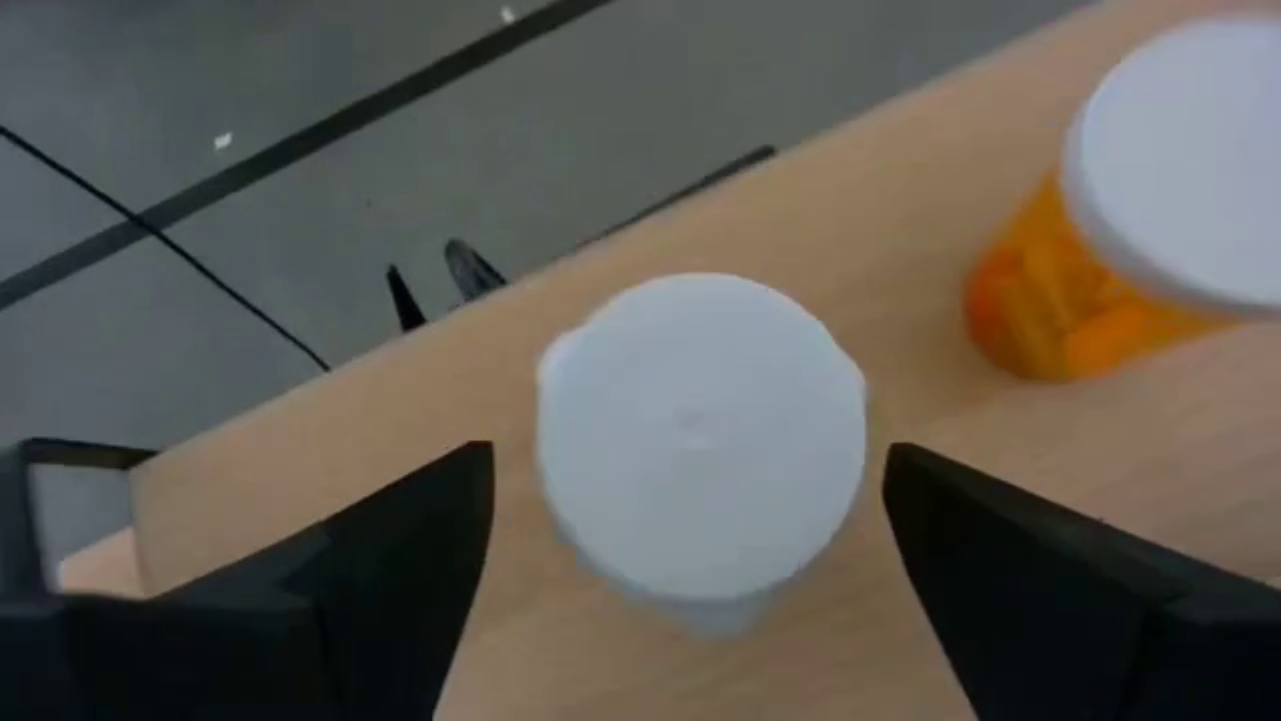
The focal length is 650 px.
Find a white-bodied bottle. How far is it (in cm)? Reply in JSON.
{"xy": [699, 441], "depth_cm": 7.7}
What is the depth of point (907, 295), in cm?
15.7
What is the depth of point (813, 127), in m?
1.254
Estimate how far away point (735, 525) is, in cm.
7.4
